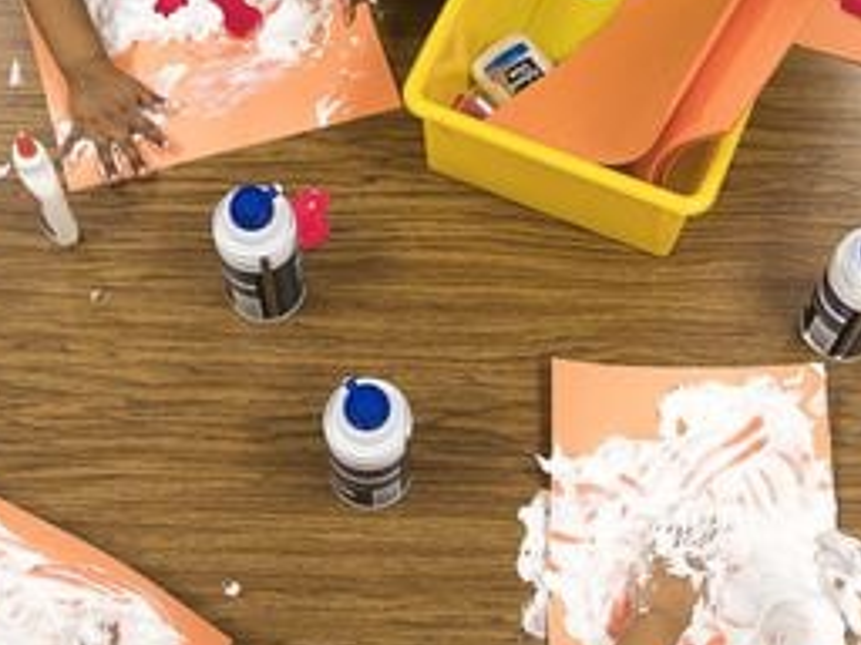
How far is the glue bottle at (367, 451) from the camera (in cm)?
81.5
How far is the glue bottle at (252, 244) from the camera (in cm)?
86.0
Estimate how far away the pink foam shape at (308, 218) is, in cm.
96.8
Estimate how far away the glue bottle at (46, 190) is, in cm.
92.6
